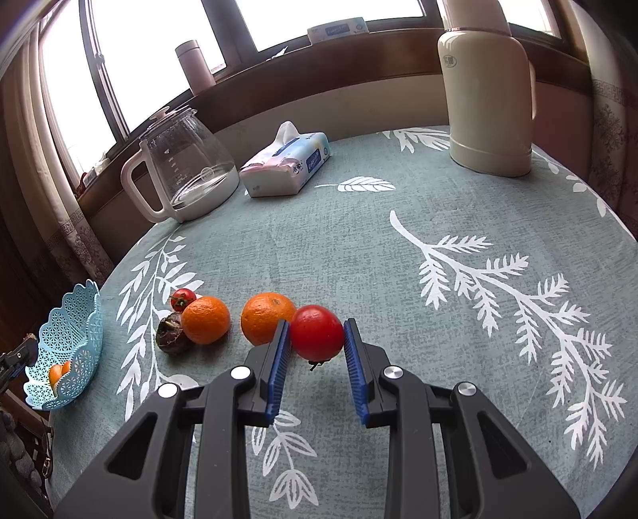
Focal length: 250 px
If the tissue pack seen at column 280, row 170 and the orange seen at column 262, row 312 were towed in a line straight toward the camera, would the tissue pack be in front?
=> no
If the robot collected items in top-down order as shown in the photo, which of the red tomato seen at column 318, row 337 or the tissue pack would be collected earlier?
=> the tissue pack
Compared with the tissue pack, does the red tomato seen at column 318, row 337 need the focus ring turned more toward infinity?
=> no
